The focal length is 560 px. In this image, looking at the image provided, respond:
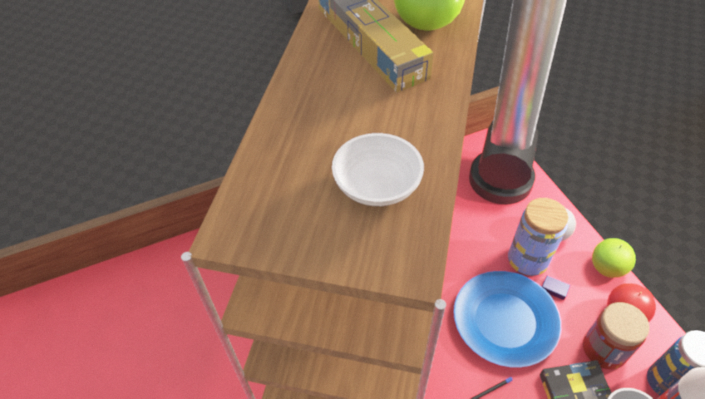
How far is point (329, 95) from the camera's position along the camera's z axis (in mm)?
598

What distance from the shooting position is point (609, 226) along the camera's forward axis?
86.00 inches

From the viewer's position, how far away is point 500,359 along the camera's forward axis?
963 mm

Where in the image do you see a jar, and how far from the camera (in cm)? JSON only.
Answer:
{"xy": [538, 236], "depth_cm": 98.0}

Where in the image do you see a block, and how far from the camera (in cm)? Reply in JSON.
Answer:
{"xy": [555, 288], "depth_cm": 104.7}

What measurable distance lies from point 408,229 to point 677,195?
7.175ft

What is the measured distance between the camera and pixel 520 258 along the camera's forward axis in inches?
41.32

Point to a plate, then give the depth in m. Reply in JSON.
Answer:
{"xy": [507, 318], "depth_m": 1.022}

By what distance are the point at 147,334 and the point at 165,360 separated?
2.57 inches

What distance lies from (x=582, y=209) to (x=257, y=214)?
78.91 inches

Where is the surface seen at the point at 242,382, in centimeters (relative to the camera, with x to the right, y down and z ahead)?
(-13.5, 22.4, 68.9)

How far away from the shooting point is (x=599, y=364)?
95.7 centimetres

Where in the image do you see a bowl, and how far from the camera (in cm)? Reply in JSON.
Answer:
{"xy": [377, 169], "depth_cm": 52.6}

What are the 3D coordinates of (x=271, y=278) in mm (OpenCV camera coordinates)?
(-68, 66, 472)

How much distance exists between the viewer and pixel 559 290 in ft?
3.425

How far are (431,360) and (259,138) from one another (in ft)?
0.881

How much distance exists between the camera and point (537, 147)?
2.452 meters

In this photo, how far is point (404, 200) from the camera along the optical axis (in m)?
0.507

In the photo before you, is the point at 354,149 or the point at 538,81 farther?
the point at 538,81

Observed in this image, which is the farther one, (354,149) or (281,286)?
(281,286)
